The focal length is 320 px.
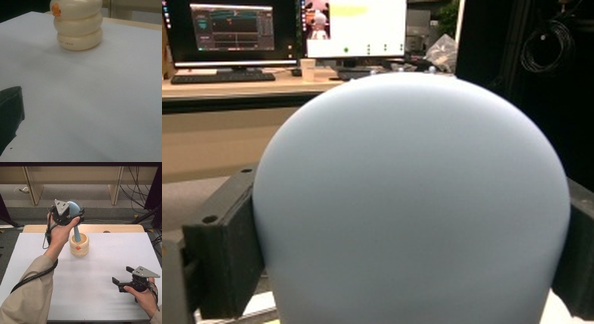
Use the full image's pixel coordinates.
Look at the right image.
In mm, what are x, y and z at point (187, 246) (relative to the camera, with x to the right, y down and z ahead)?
(-41, 18, 68)

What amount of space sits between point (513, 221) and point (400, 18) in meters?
1.965

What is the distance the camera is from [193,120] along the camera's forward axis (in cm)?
134.6

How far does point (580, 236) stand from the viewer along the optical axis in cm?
7.7

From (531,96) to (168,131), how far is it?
147.7 centimetres

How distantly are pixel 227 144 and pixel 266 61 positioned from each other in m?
0.525

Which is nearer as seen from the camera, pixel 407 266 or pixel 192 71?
pixel 407 266

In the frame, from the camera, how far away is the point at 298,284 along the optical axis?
7.4 cm

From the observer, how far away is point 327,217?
0.224 ft

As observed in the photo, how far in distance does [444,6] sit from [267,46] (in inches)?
124.76

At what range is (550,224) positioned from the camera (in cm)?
7.1

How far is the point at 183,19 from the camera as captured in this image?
144.9 centimetres

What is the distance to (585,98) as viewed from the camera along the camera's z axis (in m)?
1.067

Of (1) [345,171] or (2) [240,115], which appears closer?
(1) [345,171]

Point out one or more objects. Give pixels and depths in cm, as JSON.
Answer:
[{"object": "pale blue brush", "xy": [412, 202], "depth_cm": 6.6}]

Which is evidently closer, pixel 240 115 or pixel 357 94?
pixel 357 94

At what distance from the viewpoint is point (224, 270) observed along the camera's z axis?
6.9 centimetres

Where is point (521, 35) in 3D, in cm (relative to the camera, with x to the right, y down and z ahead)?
(51.2, -45.2, 115.2)
